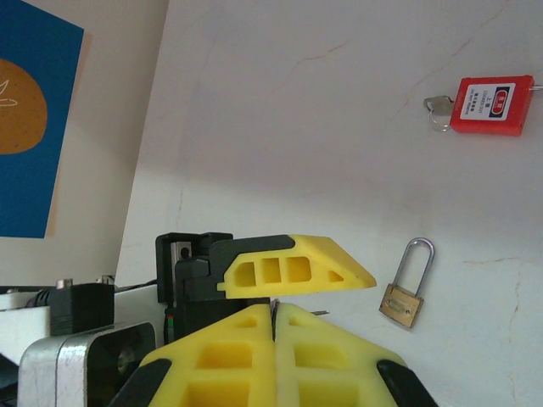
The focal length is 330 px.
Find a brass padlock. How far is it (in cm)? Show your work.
Pixel: (400, 304)
Endpoints: (395, 319), (427, 239)
Size in the image = sqrt((427 - 395)^2 + (319 - 239)^2) = 86 px
Real size ≈ 7.3 cm
Distance from the camera = focal length * real size / size in the image = 330 * 7.3 / 86 = 28.0 cm
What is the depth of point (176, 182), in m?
0.57
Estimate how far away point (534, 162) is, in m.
0.23
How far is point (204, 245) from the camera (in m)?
0.18
